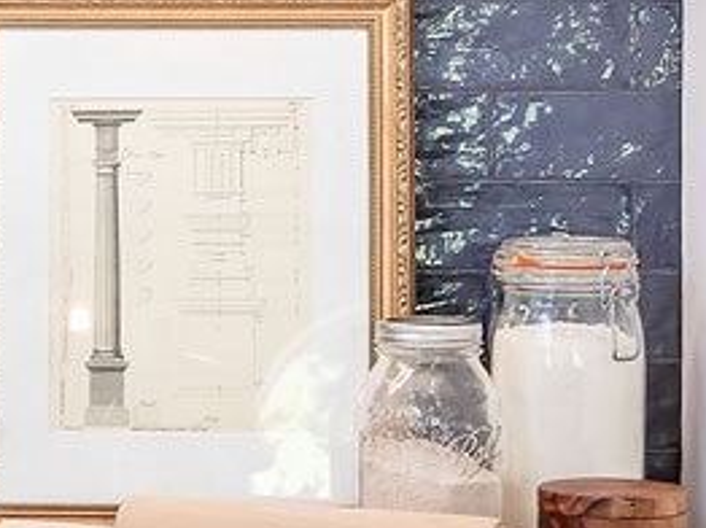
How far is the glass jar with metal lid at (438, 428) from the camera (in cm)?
186.8
